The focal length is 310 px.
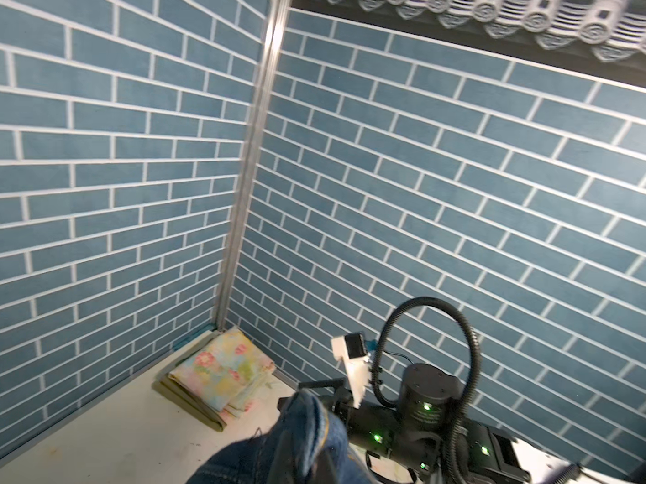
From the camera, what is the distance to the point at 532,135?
578 mm

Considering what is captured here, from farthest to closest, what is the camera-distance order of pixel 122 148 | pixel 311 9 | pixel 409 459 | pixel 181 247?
pixel 181 247
pixel 311 9
pixel 122 148
pixel 409 459

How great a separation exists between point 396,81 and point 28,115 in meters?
0.61

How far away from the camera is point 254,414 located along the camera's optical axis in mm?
767

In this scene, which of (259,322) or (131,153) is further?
(259,322)

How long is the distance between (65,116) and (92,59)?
0.276ft

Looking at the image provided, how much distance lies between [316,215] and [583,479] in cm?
61.6

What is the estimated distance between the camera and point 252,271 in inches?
35.48

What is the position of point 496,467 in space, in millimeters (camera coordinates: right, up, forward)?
(191, -233, 340)

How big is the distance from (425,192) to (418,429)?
450 mm

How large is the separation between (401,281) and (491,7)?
1.592ft

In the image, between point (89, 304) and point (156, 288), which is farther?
point (156, 288)

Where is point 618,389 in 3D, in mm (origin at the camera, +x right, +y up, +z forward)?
(561, -264, 611)

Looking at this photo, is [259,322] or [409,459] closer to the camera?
[409,459]

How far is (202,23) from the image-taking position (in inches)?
22.01

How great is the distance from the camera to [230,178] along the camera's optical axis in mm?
805

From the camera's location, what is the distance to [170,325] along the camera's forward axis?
825mm

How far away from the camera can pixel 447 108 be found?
0.62m

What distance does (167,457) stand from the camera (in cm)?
59.2

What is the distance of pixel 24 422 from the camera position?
532mm

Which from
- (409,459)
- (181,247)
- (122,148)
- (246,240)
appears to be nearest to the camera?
(409,459)

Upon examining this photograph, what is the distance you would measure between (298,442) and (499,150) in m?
0.65

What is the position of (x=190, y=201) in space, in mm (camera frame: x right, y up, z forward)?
(-316, 86, 711)
